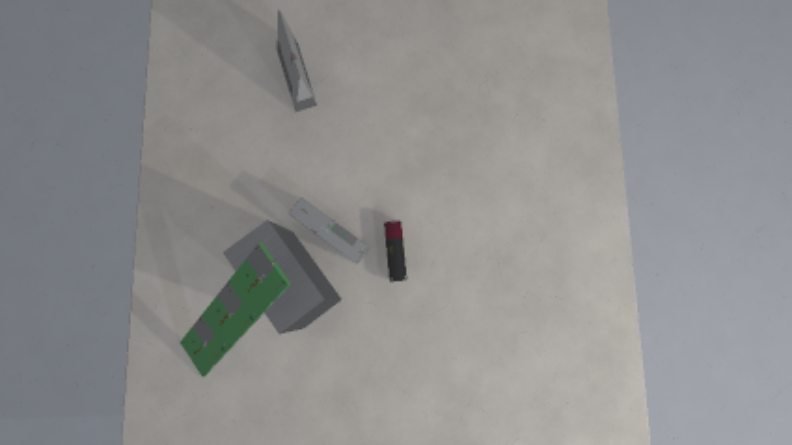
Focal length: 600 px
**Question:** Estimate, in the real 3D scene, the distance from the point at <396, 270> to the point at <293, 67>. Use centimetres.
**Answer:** roughly 26 cm

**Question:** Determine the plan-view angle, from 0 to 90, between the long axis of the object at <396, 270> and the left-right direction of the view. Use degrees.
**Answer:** roughly 85°

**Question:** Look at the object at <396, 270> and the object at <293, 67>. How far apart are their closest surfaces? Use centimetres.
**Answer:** roughly 18 cm

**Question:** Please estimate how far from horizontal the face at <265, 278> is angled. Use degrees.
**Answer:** roughly 44°

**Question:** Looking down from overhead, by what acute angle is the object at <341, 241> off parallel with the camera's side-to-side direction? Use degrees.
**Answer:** roughly 36°

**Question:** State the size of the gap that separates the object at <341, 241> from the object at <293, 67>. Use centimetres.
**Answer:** roughly 12 cm

